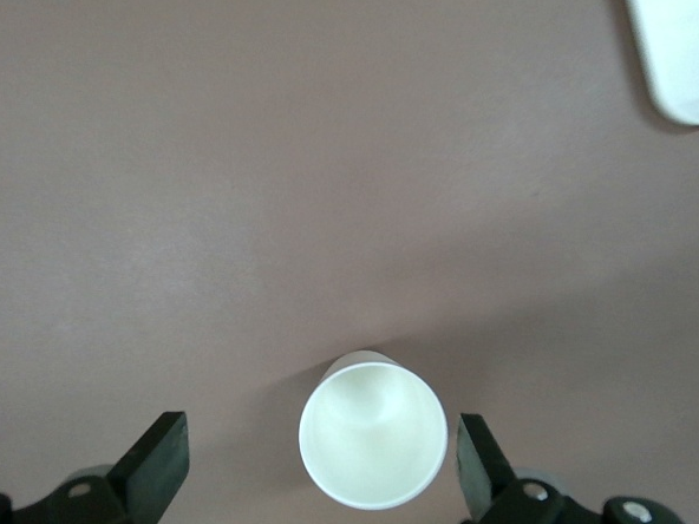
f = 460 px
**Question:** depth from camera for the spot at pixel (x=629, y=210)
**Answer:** Around 32.3 centimetres.

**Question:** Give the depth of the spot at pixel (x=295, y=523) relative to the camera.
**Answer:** The spot at pixel (x=295, y=523) sits about 32.0 centimetres away.

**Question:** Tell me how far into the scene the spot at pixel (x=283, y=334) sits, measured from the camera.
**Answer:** 31.7 centimetres.

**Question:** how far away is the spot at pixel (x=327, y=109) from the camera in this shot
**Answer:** That's 31.6 centimetres.

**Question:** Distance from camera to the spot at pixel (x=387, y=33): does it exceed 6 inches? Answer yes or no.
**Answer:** yes

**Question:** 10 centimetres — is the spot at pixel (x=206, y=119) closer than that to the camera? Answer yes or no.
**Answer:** no

